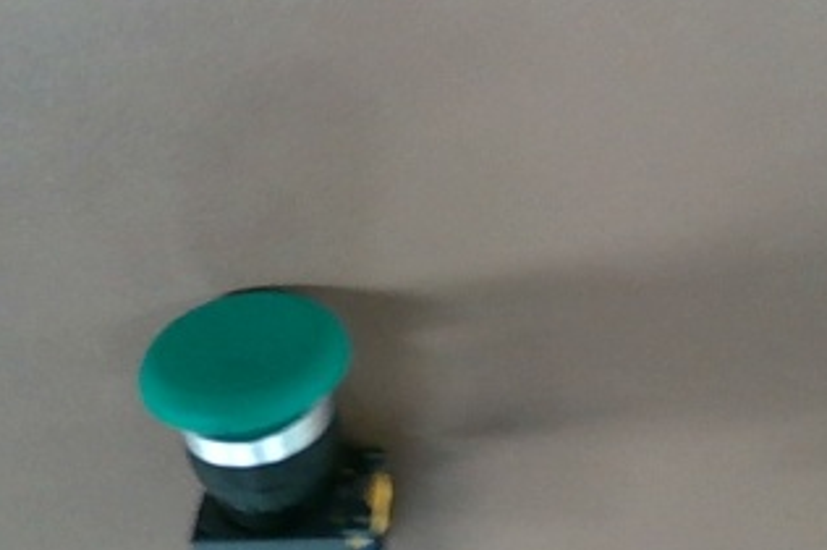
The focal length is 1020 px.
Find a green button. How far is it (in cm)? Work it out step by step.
Pixel: (252, 357)
Edge pixels: (142, 365), (346, 365)
Span in the image = 346 - 142 = 204 px
Real span ≈ 3.7 cm
Distance = focal length × real span / span in the image = 1020 × 3.7 / 204 = 18.5 cm
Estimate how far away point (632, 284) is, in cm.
19.0
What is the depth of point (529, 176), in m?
0.182
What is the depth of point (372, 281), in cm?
19.5
